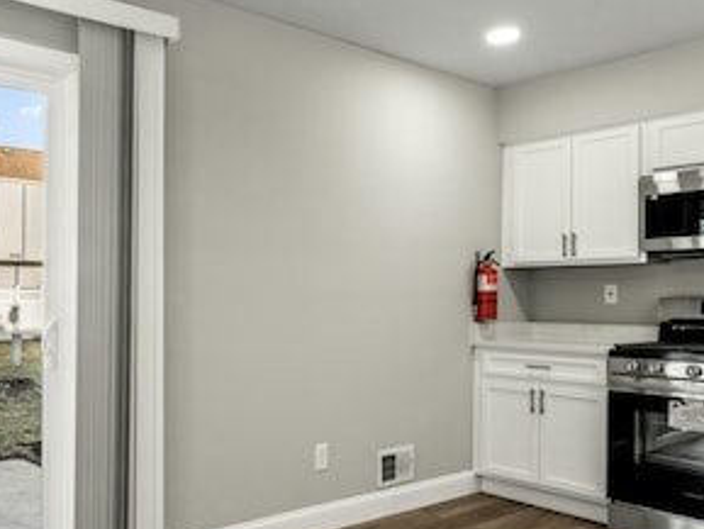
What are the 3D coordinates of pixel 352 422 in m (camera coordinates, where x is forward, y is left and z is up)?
(4.02, 0.02, -0.86)

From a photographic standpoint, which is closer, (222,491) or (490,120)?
(222,491)

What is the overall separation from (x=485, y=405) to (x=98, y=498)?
2706mm

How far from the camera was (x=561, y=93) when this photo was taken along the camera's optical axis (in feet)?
15.9

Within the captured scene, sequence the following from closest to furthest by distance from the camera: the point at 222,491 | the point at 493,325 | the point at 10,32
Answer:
the point at 10,32 < the point at 222,491 < the point at 493,325

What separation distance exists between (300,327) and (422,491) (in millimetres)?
1354

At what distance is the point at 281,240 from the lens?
12.1 ft

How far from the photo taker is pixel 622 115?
4.63 m

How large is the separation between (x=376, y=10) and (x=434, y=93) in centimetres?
105

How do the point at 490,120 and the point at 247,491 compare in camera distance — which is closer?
the point at 247,491

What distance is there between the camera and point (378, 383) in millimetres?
4190

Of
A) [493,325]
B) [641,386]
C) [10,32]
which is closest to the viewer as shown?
[10,32]

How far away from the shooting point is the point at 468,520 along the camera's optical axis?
4.21m

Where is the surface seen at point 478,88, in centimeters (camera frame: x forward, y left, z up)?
(501, -76, 111)

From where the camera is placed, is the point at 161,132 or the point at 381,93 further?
the point at 381,93

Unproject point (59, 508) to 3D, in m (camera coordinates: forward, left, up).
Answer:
(2.78, 1.18, -0.99)

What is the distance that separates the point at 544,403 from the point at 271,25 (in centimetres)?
263

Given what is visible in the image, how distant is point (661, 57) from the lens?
450 centimetres

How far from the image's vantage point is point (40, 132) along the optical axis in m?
2.86

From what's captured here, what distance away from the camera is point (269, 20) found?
3.66m

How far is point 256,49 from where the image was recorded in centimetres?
359

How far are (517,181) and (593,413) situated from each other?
154cm

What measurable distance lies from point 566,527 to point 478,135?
2395 millimetres
